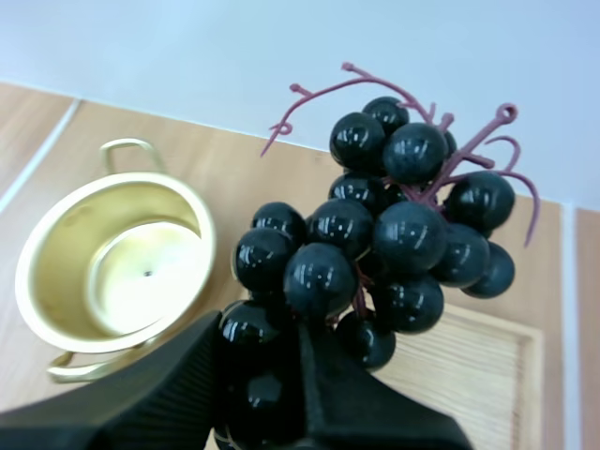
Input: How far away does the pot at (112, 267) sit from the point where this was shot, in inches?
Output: ~14.5 inches
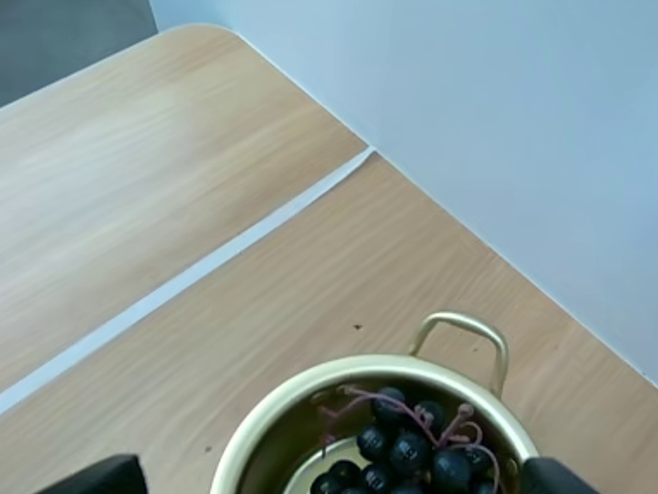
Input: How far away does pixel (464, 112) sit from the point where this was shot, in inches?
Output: ~16.8 inches
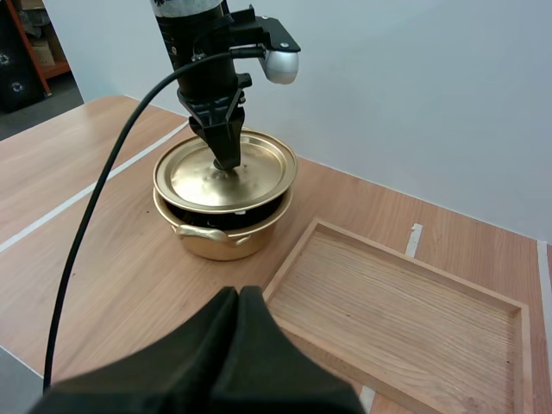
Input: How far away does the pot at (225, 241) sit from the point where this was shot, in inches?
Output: ~13.6 inches
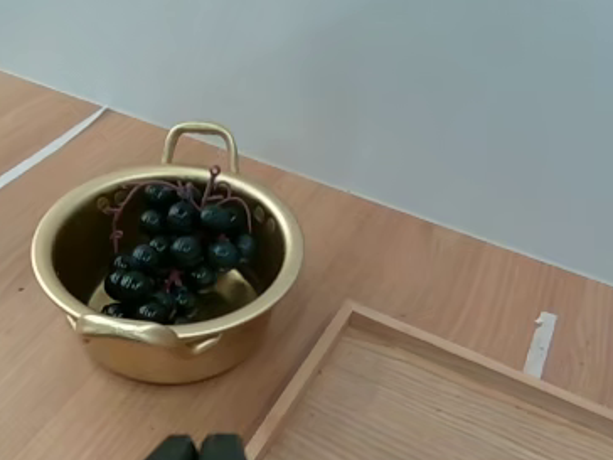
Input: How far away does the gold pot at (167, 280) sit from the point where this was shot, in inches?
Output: ~16.6 inches
